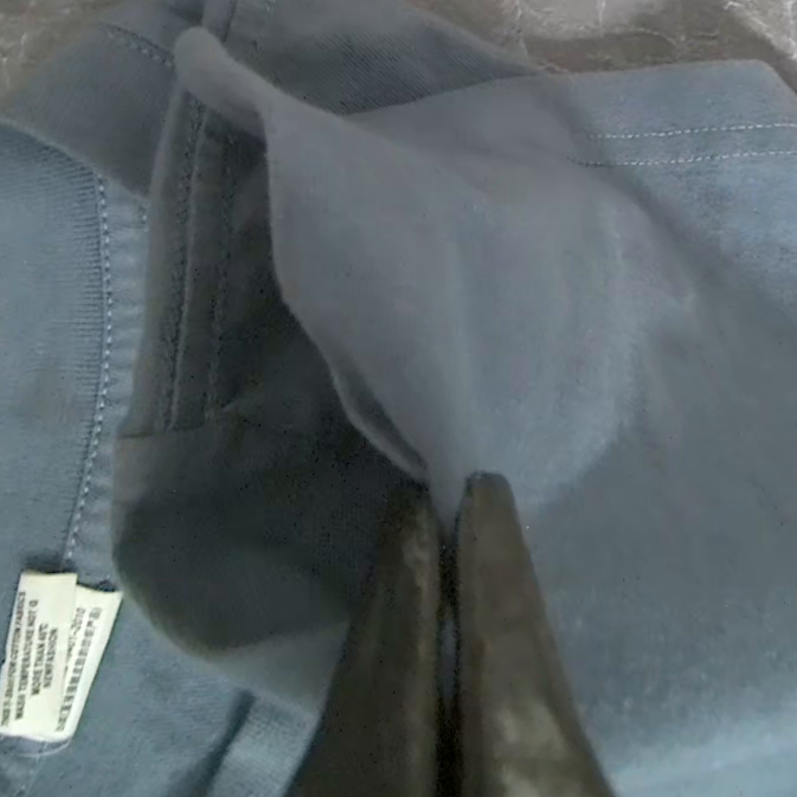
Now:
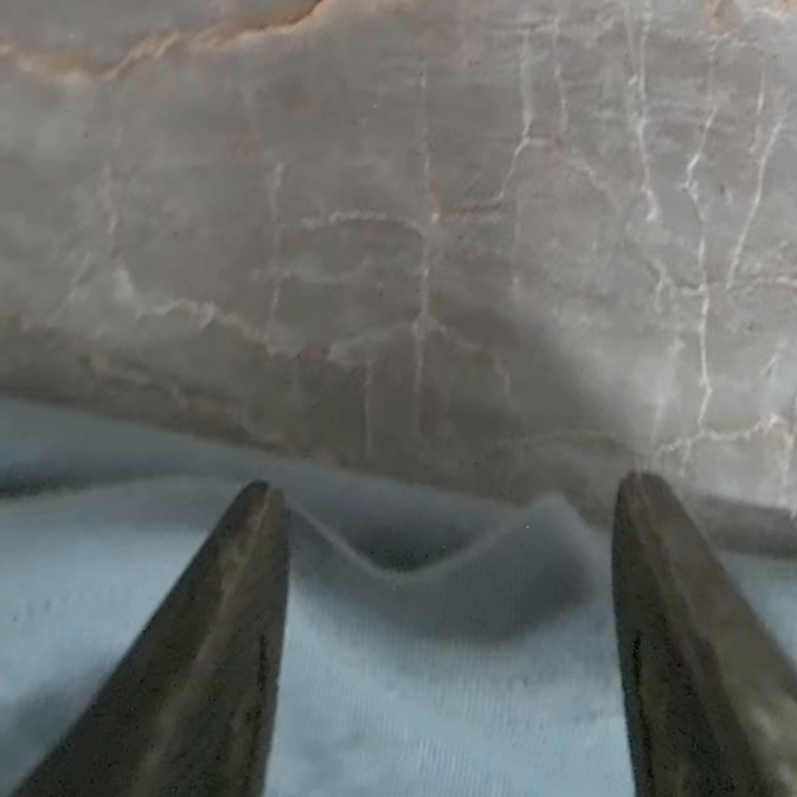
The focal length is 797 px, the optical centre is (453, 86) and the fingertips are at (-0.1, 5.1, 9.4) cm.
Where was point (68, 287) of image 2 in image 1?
[494, 45]
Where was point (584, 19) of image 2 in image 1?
out of view
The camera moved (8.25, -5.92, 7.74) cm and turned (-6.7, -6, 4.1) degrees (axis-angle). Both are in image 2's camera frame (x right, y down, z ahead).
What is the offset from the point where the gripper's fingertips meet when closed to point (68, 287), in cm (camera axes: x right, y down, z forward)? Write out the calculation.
Same point in image 1: (494, 45)
Lens distortion: small
Without the rotation = (494, 45) rotated by (6.7, 6, -4.1) degrees = (573, -56)
Shift in x = 573 - 68 = 505 px
Pixels from centre = 573 - 453 = 120 px
Depth = (focal length * move right - pixels from centre * move ahead) / shift = (797 * 8.25 - 120 * 7.74) / 505 = (6575.25 - 928.8) / 505 = 5646.45 / 505 = 11.2 cm
Right of the camera ~ -5.4 cm
Down from the camera ~ 2.6 cm
Offset = (right, down, depth) - fingertips = (-5.4, 2.6, 11.2) - (-0.1, 5.1, 9.4) = (-5.3, -2.5, 1.8) cm
Would the fingertips close on that exact spot? no
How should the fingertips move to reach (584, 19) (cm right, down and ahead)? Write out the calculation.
Same point in image 1: out of view, so can't triangulate
Estimated depth ~ 12.5 cm
Right of the camera = (x - centre x) * depth / focal length = (584 - 453) * 12.5 / 797 = 2.1 cm
Down from the camera = (y - centre y) * depth / focal length = (19 - 86) * 12.5 / 797 = -1.1 cm
Offset = (right, down, depth) - fingertips = (2.1, -1.1, 12.5) - (-0.1, 5.1, 9.4) = (2.2, -6.2, 3.1) cm
Would the fingertips close on that exact spot? no
